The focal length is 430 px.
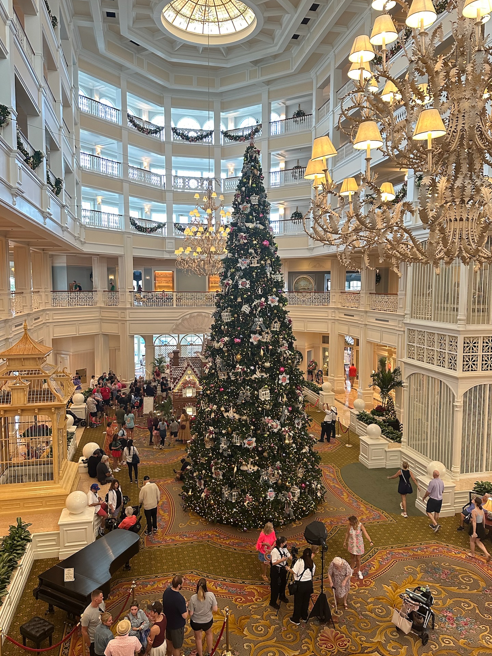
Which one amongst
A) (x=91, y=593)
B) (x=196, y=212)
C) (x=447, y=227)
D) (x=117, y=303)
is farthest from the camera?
(x=117, y=303)

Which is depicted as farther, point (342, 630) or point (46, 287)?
point (46, 287)

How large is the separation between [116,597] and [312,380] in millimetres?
17897

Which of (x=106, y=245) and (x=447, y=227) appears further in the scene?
(x=106, y=245)

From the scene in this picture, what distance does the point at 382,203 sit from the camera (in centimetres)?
469

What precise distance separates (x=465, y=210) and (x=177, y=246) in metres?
20.8

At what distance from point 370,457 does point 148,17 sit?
18.7 meters

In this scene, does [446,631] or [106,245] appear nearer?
[446,631]

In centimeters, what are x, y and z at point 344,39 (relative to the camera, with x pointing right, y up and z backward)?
(394, 1153, -1699)

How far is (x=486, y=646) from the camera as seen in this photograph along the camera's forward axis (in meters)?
5.54

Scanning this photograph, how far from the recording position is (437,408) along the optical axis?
10240 mm

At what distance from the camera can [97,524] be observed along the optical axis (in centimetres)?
817

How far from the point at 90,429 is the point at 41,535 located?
7.97m

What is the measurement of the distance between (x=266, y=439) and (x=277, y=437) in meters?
0.27

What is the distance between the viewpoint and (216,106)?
77.4 ft

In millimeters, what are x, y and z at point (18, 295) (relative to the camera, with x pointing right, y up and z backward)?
(-7370, 1044, -13945)

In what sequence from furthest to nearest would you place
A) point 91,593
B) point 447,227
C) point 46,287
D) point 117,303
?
point 117,303
point 46,287
point 91,593
point 447,227

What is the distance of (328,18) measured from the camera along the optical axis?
1571 centimetres

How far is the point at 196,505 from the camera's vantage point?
29.9 feet

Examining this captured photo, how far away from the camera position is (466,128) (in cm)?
426

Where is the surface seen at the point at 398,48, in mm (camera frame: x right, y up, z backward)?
(4515, 8261, -12523)

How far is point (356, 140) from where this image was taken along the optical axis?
4.72 metres

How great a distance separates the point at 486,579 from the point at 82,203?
22.5 meters
